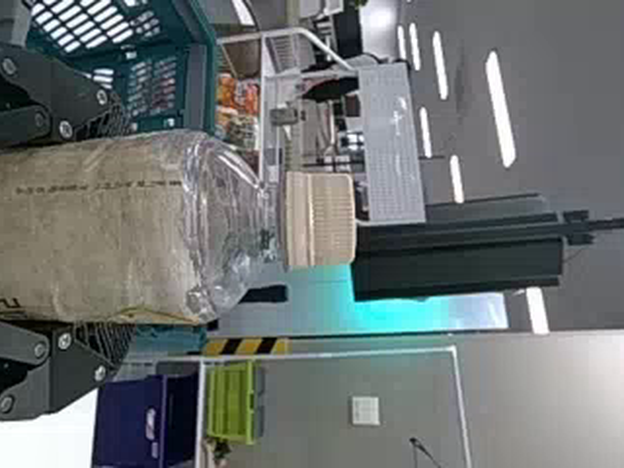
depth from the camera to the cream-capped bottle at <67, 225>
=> approx. 0.122 m
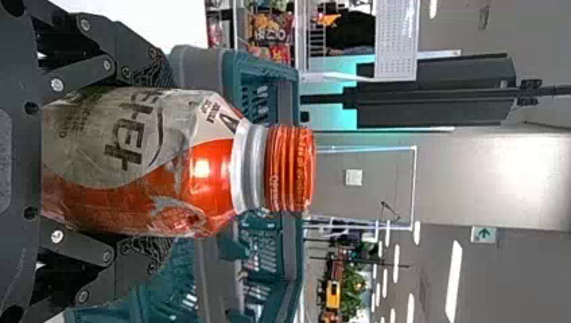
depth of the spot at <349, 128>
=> approx. 2.266 m
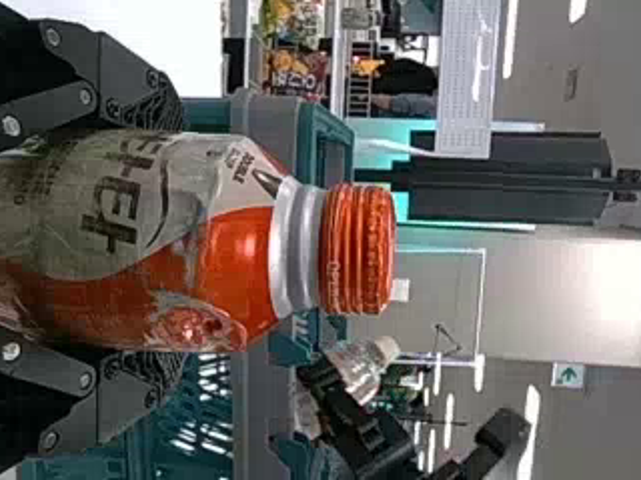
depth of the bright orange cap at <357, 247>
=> approx. 0.131 m
